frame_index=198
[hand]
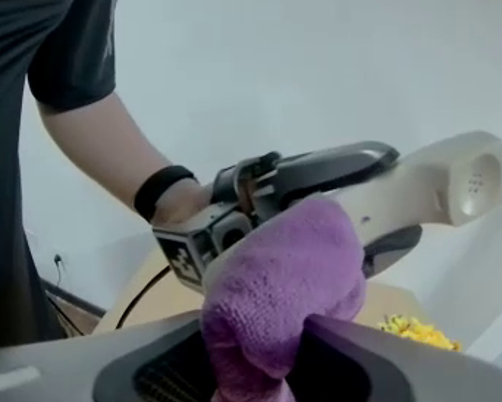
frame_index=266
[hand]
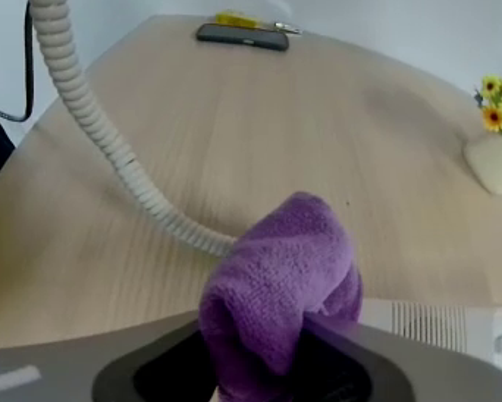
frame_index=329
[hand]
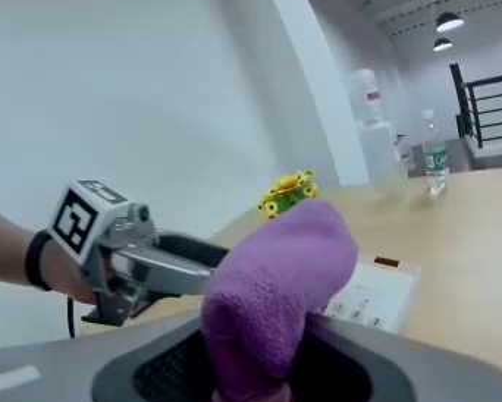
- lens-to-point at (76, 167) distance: 61.8 cm
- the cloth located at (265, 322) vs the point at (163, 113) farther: the point at (163, 113)
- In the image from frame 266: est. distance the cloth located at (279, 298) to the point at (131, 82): 31.0 cm
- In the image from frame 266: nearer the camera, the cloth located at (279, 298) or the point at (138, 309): the cloth located at (279, 298)
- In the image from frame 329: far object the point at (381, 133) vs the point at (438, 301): the point at (381, 133)
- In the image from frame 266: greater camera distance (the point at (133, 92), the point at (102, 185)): the point at (133, 92)
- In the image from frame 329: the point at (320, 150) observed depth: 123.6 cm
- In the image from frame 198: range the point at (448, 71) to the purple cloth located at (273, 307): 86.5 cm
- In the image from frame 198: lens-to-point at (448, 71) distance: 49.5 cm
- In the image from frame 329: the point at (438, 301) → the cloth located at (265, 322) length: 34.2 cm
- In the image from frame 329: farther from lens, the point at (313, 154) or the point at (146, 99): the point at (313, 154)
